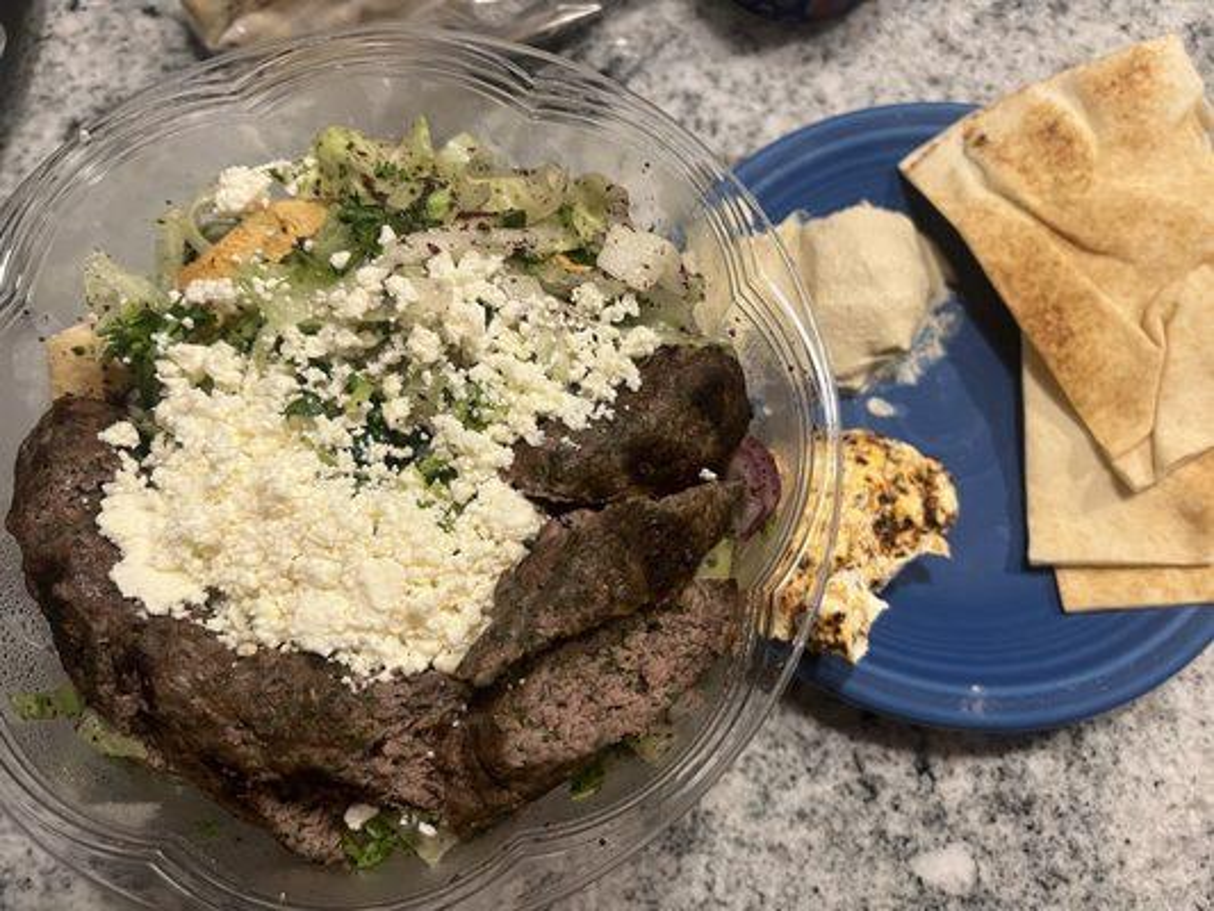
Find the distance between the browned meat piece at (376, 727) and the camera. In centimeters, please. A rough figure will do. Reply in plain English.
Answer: Seen from the camera, the browned meat piece at (376, 727) lies at a depth of 51cm.
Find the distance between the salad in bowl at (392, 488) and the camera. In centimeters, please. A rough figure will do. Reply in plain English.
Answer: Seen from the camera, the salad in bowl at (392, 488) lies at a depth of 52cm.
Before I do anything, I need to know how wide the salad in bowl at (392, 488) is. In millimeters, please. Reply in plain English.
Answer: The physical width of the salad in bowl at (392, 488) comes out to 194mm.
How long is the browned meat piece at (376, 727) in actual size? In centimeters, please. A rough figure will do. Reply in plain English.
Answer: Physically, the browned meat piece at (376, 727) is about 17cm in length.
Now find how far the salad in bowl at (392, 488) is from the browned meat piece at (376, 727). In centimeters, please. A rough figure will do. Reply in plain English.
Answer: The distance from the browned meat piece at (376, 727) to the salad in bowl at (392, 488) is 6cm.
